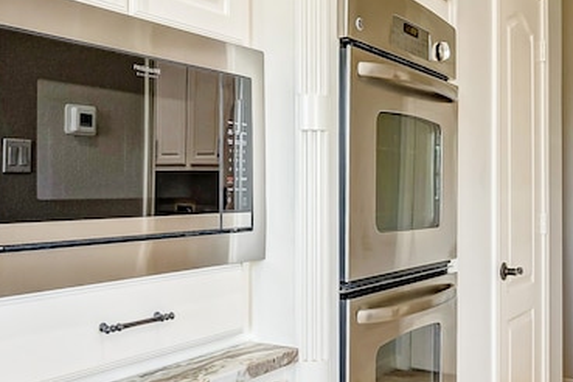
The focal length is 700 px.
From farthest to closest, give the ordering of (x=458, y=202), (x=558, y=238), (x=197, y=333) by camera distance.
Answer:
(x=558, y=238) → (x=458, y=202) → (x=197, y=333)

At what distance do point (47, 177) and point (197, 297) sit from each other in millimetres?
412

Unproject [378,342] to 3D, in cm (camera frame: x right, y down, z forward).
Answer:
(21, 34, 158)

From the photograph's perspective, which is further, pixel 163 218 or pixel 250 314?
pixel 250 314

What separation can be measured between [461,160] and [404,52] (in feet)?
2.18

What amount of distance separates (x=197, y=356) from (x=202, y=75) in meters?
0.53

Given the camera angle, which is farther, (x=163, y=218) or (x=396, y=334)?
(x=396, y=334)

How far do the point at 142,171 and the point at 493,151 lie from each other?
1.64m

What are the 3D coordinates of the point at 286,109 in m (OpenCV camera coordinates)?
(0.00, -0.17, 1.44)

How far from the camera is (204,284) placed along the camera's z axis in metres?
1.36

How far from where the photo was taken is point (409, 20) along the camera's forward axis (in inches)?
66.9

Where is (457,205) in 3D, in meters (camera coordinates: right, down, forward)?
(0.52, 0.04, 2.11)

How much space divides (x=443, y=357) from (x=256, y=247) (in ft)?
2.55

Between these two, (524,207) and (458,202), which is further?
(524,207)

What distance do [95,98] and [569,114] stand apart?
382cm

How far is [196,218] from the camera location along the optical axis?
1321 millimetres

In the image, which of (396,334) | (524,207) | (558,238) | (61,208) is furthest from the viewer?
(558,238)

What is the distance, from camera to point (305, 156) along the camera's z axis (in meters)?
1.41

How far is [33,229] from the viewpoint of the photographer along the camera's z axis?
1028 millimetres

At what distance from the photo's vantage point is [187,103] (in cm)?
129

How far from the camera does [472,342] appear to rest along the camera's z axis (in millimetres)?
2329

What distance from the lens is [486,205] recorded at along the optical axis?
2.46 m

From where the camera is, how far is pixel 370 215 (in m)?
1.55
